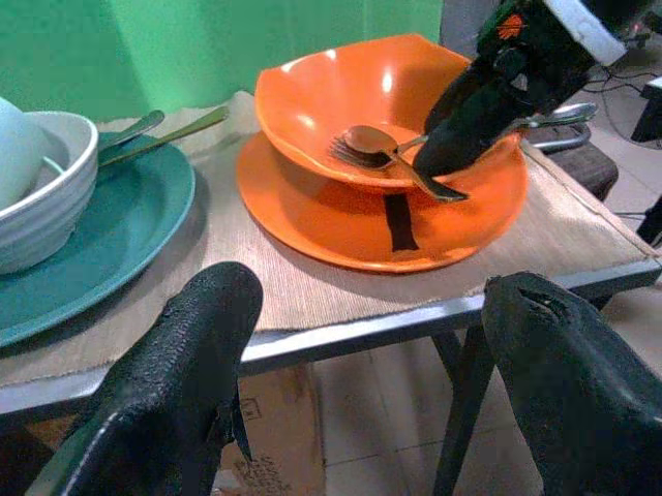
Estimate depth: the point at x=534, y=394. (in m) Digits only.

0.077

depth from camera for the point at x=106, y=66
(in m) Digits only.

0.404

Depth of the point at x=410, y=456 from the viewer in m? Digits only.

0.786

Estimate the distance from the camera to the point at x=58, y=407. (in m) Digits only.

0.215

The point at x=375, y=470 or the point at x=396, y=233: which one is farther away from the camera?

point at x=375, y=470

